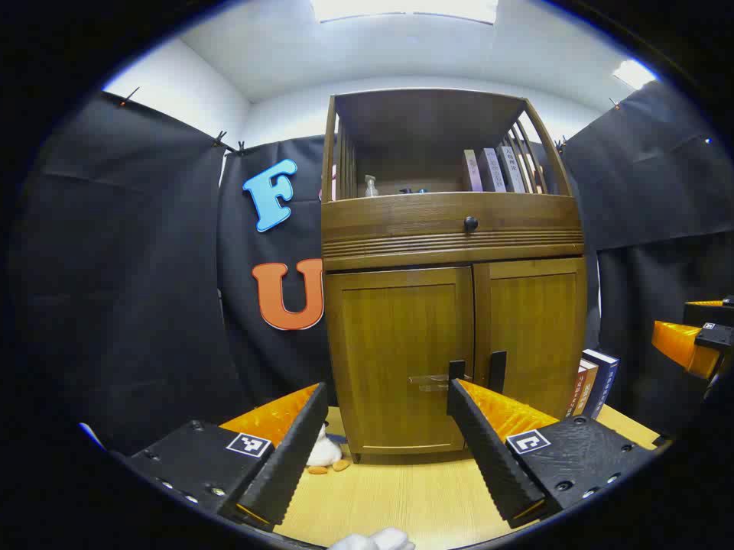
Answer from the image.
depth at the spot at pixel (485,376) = 0.397m.
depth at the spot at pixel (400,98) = 0.493m.
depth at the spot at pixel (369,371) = 0.430m.
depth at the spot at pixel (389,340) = 0.423m.
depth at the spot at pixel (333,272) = 0.435m.
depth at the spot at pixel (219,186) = 0.866m.
